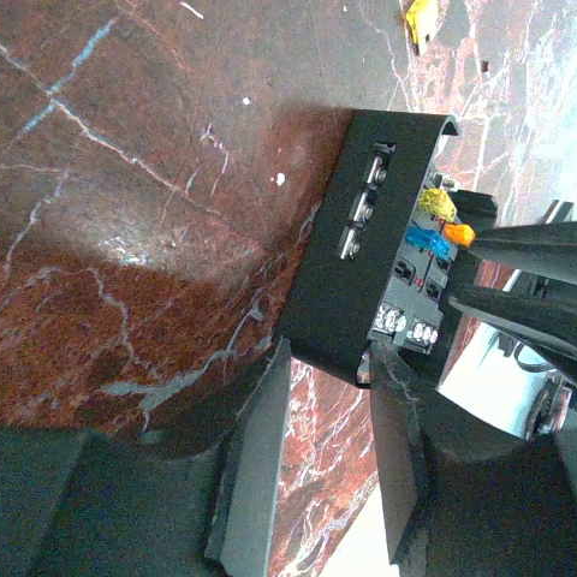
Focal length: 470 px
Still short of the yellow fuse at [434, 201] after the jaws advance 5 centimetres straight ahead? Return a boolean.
false
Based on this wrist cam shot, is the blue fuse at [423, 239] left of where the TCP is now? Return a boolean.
false
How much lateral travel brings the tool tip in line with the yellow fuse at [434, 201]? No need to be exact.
From here, 4 centimetres right.
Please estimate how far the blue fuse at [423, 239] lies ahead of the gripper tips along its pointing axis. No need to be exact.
Estimated 3 centimetres.
